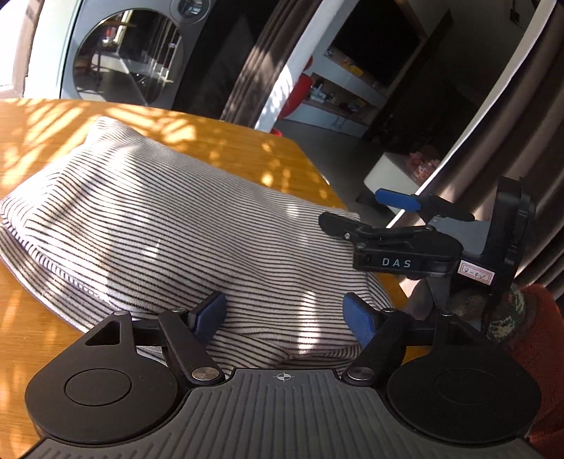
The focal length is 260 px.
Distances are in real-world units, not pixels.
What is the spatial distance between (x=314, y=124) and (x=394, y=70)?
1.410 metres

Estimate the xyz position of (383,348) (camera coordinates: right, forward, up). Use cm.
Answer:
(3.0, 7.0, -3.4)

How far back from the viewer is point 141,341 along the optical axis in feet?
0.261

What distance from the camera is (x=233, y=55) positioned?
3.647ft

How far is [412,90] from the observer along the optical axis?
310.3cm

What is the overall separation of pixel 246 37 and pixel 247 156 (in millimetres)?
1136

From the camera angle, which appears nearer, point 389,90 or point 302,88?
point 302,88

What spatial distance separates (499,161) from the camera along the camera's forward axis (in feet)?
1.926

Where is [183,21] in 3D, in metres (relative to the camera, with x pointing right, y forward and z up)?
(-0.421, 0.795, 0.902)

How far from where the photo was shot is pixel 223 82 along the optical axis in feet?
4.015

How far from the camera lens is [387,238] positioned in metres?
0.188

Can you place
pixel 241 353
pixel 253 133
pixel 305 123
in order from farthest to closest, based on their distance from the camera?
pixel 305 123
pixel 253 133
pixel 241 353

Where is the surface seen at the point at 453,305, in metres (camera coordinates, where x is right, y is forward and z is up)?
(0.142, 0.180, -0.059)

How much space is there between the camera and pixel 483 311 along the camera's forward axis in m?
0.162

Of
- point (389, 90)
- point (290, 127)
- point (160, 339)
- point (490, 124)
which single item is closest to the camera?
point (160, 339)

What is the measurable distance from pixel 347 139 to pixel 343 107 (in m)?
0.421

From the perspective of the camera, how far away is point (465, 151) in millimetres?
653

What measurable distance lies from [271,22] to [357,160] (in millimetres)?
1777

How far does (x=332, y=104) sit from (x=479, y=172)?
2.553 meters

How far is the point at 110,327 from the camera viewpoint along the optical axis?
0.076 meters

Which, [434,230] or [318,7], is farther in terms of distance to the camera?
[318,7]

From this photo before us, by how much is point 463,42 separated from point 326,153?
3.075 meters
